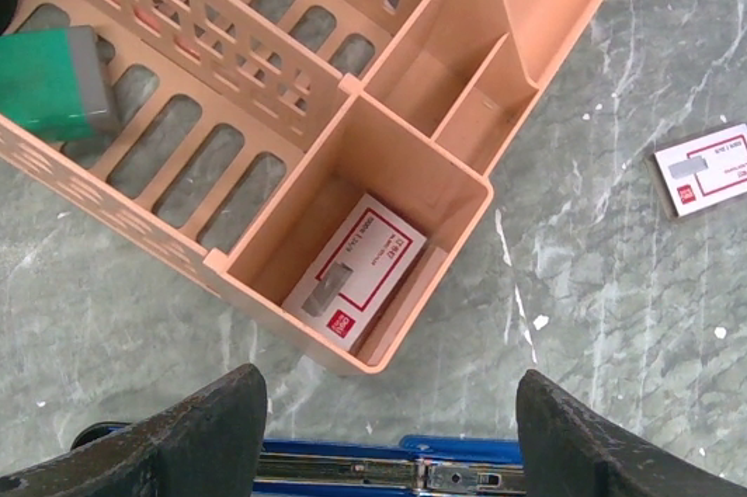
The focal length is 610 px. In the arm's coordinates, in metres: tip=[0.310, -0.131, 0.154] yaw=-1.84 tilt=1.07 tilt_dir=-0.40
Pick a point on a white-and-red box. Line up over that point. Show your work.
White-and-red box: pixel (358, 274)
Where the gripper would land: (328, 393)
Error right in the image ≈ 0.011 m
Error up in the image ≈ 0.055 m
Image right, in the arm's axes = (cos(yaw), sin(yaw)) = (cos(-1.84), sin(-1.84)) = (-0.266, -0.964)
Image up, in the arm's axes = (-sin(yaw), cos(yaw)) = (0.964, -0.266)
Move = error right × image right + error up × image up = 0.011 × (-0.266, -0.964) + 0.055 × (0.964, -0.266) = (0.050, -0.025) m
Target = tip + move = (0.310, -0.131) + (0.050, -0.025) = (0.360, -0.156) m
Length of the move = √(0.050² + (-0.025)²) = 0.056 m
Lined up to begin with (within 0.02 m)? 0.056 ≥ 0.02, so no
